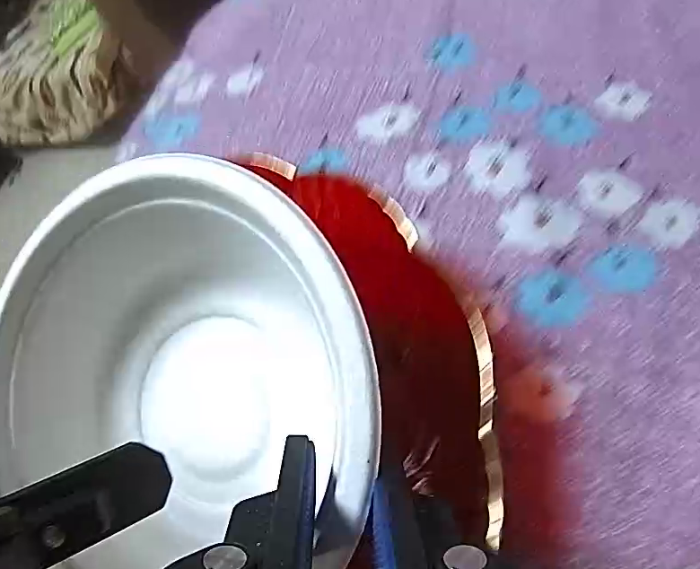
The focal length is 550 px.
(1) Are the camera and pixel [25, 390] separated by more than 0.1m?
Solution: yes
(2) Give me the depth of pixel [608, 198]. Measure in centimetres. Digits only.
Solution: 16.8
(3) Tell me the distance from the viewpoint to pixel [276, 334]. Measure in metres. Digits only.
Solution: 0.145
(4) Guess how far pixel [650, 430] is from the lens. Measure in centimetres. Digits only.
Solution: 13.2
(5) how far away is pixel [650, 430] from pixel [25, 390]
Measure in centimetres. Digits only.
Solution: 18.9
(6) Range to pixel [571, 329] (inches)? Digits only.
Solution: 6.1
